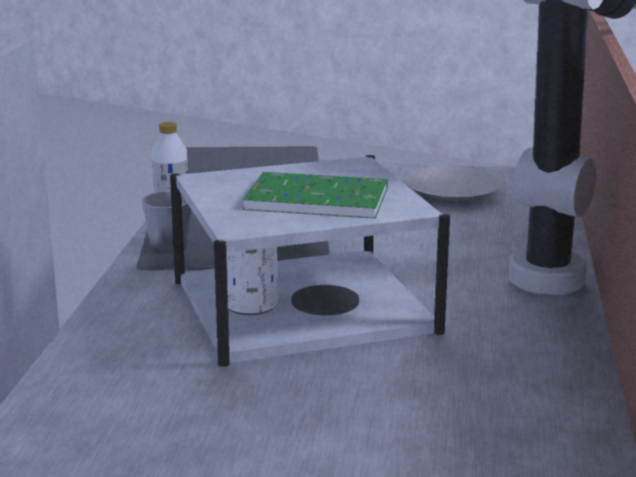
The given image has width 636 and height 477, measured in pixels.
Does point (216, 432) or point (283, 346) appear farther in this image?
point (283, 346)

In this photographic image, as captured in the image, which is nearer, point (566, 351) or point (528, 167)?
point (566, 351)

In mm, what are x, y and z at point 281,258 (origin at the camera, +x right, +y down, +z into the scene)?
(-57, 32, 1779)

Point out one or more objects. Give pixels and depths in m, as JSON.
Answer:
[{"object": "cup", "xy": [162, 221], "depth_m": 1.766}, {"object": "coaster", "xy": [325, 299], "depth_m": 1.594}]

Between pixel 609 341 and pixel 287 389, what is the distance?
0.445 metres

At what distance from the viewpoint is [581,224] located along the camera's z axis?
6.333 ft

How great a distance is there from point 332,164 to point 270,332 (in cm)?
30.6

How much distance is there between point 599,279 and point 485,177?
1.615ft

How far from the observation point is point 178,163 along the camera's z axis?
194.6 centimetres

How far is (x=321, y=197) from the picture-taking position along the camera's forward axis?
4.934 feet

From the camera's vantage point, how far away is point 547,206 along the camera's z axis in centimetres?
162.9

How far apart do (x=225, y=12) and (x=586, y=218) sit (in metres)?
2.973

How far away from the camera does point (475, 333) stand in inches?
60.57

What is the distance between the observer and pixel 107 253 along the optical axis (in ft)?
11.176

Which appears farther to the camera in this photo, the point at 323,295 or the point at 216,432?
the point at 323,295

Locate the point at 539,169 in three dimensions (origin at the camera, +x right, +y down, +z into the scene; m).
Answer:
(0.314, -0.098, 1.618)

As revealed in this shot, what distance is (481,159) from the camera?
4262mm

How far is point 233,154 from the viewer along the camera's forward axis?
229.2 cm
